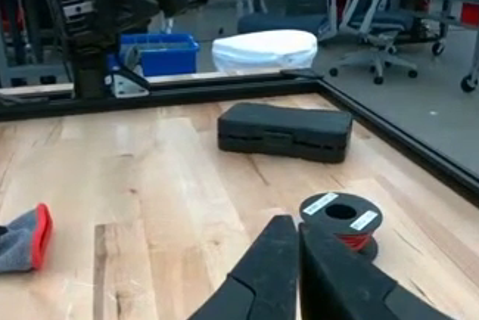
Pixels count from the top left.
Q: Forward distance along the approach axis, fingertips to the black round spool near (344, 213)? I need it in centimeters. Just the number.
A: 26.5
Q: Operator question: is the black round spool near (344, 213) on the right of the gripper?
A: yep
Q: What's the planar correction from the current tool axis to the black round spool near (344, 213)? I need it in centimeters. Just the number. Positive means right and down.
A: (6.5, 13.0)
